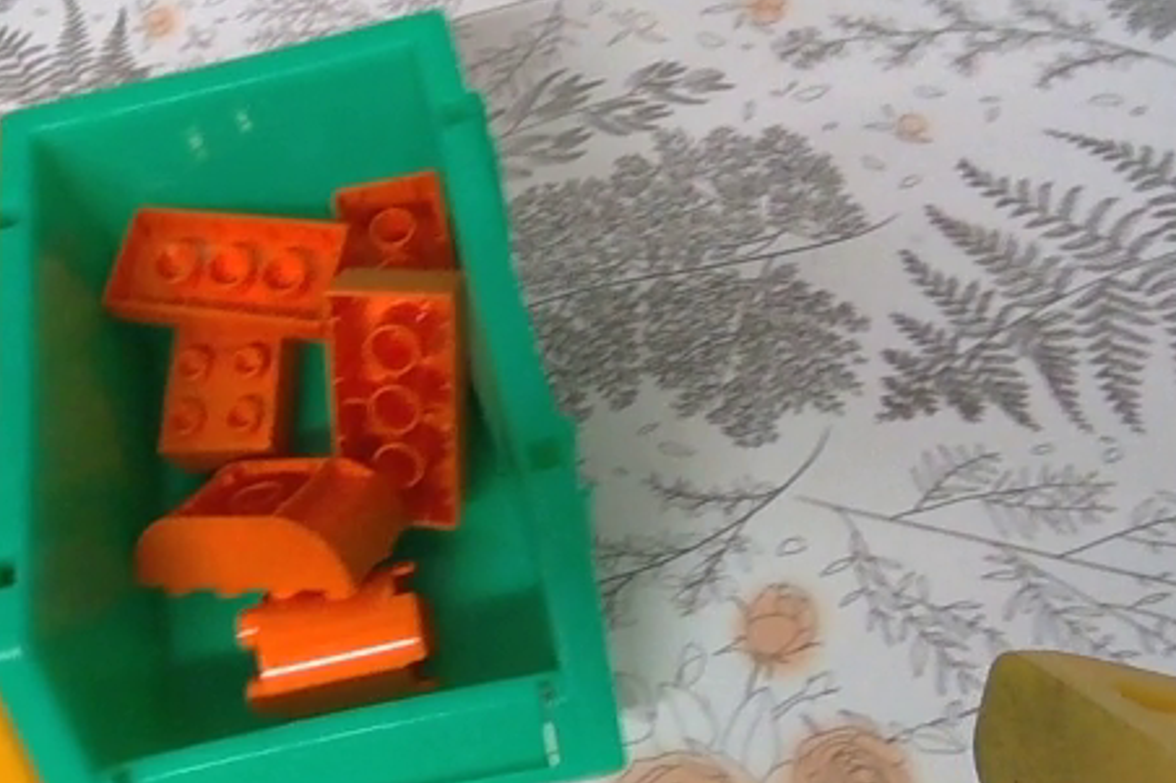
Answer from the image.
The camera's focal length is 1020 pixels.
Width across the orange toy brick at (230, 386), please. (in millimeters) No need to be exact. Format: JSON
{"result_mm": 36}

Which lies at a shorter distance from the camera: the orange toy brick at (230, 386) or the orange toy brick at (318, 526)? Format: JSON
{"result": "orange toy brick at (318, 526)"}

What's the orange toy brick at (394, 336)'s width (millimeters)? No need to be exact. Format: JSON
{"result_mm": 34}

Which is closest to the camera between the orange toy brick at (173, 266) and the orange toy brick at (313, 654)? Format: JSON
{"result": "orange toy brick at (313, 654)"}

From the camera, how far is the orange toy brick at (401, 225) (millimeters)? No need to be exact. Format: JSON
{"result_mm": 294}

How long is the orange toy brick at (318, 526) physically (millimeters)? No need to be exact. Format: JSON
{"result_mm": 62}

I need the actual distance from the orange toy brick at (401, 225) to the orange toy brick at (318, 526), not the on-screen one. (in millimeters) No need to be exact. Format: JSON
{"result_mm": 98}

